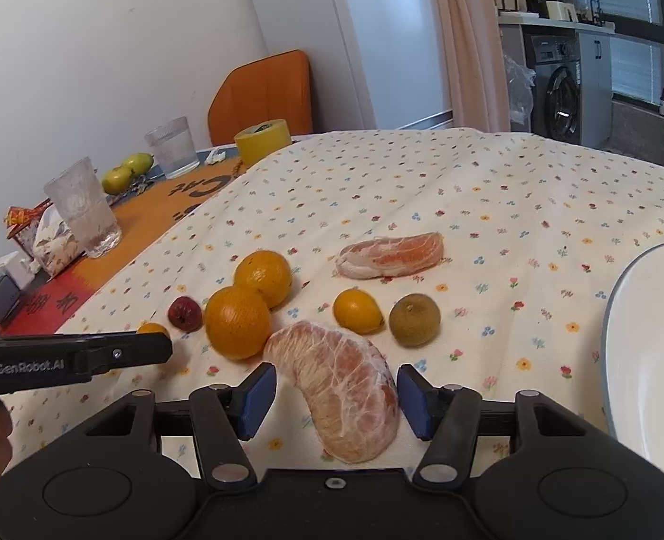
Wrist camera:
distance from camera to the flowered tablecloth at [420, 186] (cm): 31.8
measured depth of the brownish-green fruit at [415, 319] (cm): 17.1
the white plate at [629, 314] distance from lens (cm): 11.9
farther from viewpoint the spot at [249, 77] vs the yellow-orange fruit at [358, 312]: spot at [249, 77]
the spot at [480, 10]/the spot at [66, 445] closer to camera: spot at [66, 445]
